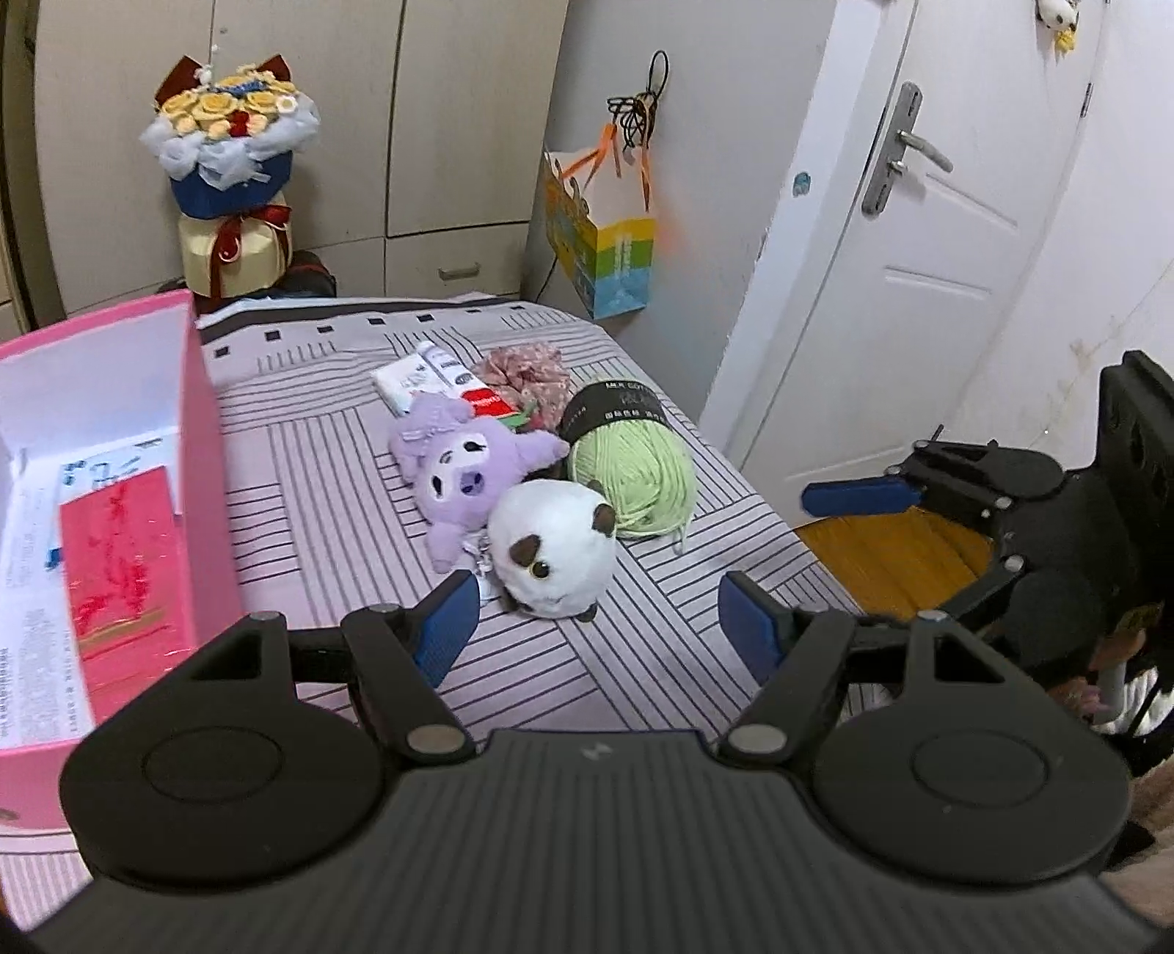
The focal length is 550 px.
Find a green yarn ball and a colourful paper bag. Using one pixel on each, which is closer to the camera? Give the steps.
Green yarn ball: pixel (632, 470), depth ≈ 33.3 cm
Colourful paper bag: pixel (602, 235), depth ≈ 77.9 cm
Compare the depths: 33.3 < 77.9
Closer: green yarn ball
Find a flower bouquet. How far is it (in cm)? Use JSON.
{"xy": [228, 169], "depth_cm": 53.2}
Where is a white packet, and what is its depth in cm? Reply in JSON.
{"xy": [408, 382], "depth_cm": 39.9}
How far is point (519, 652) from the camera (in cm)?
28.9
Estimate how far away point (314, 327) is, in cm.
48.3
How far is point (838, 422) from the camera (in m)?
1.070
